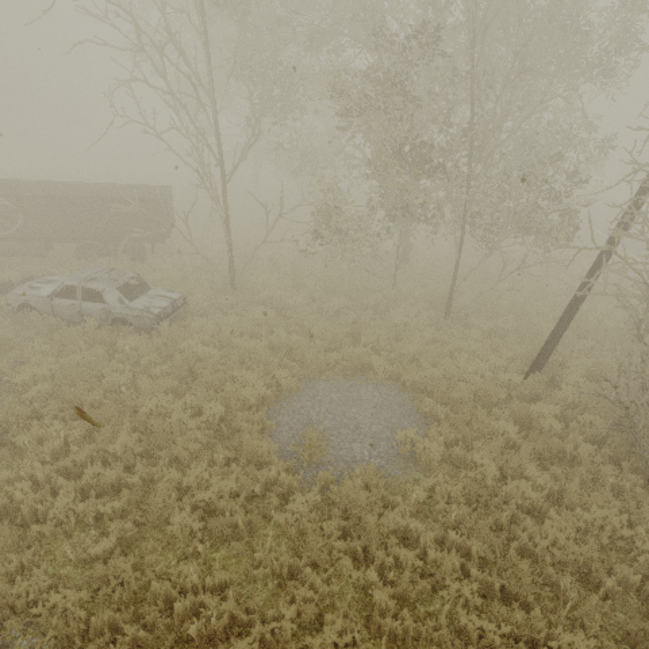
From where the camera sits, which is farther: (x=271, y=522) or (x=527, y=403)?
(x=527, y=403)

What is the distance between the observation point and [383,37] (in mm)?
10381

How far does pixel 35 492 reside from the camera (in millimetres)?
7333

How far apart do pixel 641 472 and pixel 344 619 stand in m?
6.47

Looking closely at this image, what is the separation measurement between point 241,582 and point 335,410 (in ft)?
13.9

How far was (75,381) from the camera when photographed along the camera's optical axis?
9268 millimetres

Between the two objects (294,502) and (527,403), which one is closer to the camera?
(294,502)

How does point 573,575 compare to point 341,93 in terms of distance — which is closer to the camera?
point 573,575

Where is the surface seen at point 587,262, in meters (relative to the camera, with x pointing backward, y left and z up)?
(-18.93, -12.18, 2.83)

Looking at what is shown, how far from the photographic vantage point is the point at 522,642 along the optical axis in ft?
16.3

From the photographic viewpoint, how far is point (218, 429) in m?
8.85

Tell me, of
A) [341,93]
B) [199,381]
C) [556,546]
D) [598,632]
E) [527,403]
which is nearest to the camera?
[598,632]

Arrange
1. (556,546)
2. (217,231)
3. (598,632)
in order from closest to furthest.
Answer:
1. (598,632)
2. (556,546)
3. (217,231)

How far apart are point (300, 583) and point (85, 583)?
2.75 meters

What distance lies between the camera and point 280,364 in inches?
429

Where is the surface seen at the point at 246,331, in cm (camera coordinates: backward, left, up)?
(-1240, 212, -22)

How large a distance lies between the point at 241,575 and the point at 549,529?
457 cm

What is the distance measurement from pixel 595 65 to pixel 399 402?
13.9 m

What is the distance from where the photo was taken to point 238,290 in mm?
15027

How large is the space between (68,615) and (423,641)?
13.9 ft

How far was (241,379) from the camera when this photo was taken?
31.3 feet

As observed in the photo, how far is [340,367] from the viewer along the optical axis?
10.8 metres
